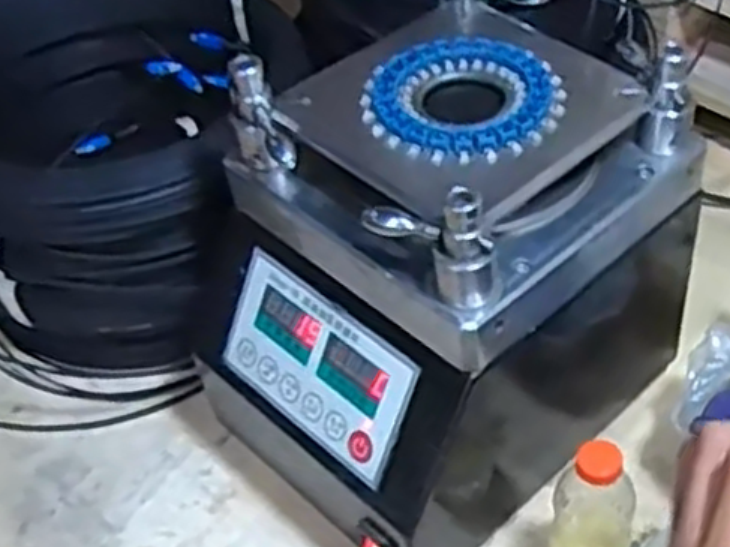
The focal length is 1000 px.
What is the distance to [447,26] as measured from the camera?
68.2cm

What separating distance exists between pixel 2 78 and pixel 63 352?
25.4 cm

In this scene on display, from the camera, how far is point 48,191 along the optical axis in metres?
0.728

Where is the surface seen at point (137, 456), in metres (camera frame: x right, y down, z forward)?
(-0.169, 0.139, 0.787)

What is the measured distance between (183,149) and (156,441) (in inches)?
9.12

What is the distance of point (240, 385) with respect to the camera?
0.692 meters

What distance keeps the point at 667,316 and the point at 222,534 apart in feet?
1.186

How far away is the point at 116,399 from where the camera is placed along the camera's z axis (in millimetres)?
829

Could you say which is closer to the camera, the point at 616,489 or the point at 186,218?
the point at 616,489

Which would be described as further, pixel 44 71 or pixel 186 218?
pixel 44 71

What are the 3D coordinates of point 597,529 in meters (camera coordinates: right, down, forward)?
(0.146, 0.162, 0.609)

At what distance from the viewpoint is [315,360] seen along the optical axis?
24.96 inches

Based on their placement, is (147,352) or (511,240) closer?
(511,240)

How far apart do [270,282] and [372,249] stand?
102 millimetres

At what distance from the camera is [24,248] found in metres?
0.770

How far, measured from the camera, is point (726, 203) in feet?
2.896

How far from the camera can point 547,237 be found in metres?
0.568

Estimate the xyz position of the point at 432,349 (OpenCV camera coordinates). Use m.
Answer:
(0.037, 0.042, 0.548)

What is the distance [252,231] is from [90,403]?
0.255 meters

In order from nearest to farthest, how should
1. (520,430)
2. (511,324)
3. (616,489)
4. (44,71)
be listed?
(511,324) → (616,489) → (520,430) → (44,71)

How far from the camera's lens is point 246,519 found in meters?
0.739

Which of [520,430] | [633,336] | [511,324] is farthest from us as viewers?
[633,336]

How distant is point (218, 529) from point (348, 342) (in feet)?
0.694
